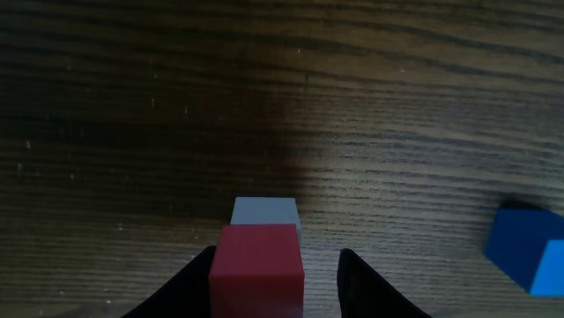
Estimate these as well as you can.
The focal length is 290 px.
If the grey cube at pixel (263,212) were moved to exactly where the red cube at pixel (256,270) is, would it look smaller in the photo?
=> no
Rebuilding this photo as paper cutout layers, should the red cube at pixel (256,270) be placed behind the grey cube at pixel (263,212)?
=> no
